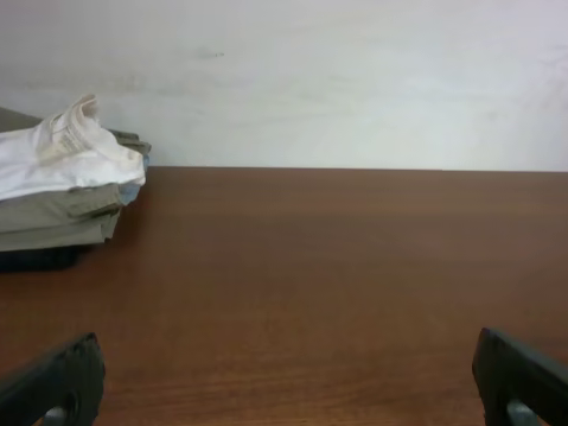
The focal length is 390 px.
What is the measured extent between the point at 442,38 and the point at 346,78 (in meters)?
0.151

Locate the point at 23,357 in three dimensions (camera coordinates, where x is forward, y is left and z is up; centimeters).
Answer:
(29.0, 19.6, -10.9)

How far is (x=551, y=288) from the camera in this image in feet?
1.291

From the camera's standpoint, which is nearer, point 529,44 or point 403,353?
point 403,353

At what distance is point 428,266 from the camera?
1.371 feet

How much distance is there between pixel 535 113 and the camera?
24.51 inches

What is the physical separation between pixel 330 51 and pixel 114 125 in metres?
0.335

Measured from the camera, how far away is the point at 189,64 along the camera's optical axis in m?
0.545

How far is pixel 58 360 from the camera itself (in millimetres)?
79

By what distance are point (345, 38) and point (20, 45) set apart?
0.440 meters

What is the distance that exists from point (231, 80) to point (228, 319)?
1.194 feet

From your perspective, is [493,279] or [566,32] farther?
[566,32]

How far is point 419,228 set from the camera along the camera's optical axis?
1.589ft

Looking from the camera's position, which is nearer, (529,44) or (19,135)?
(19,135)

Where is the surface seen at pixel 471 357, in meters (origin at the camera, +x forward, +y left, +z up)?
(0.312, -0.155, -0.120)

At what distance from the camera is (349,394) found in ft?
0.911

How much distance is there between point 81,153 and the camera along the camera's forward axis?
447 mm

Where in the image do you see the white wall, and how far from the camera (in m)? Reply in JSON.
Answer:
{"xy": [387, 71], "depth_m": 0.572}
